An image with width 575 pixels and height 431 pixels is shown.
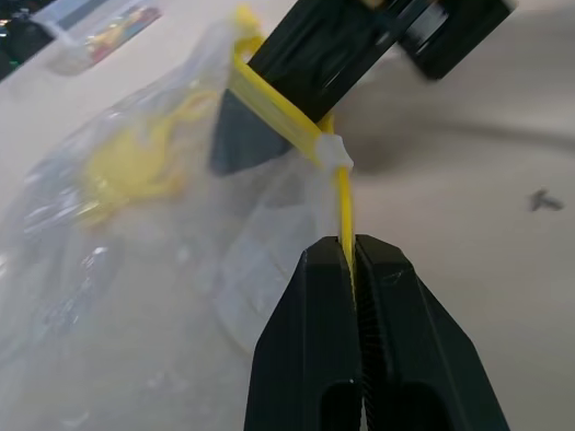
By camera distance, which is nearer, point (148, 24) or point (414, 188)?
point (414, 188)

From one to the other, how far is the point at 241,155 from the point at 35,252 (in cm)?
11.8

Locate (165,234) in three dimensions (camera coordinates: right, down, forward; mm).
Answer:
(-51, 8, 185)

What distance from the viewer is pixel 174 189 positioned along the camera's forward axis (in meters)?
0.200

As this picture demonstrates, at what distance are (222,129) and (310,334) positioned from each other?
14.6 centimetres

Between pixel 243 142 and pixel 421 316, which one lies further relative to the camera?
pixel 243 142

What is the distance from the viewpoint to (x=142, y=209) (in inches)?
7.90

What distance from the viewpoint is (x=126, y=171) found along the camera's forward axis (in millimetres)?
224

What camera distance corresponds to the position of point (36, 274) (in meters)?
0.204

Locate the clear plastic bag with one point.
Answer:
(118, 277)

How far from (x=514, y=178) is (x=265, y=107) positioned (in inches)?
3.21

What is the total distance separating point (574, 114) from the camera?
13.6 cm

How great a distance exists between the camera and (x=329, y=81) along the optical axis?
134mm

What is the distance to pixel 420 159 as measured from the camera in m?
0.147

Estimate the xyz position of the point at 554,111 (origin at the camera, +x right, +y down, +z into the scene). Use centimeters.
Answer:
(9.0, -3.5, 14.0)

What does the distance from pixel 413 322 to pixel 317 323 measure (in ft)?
0.050

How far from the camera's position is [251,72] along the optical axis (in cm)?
13.5

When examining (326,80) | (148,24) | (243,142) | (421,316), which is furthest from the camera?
(148,24)
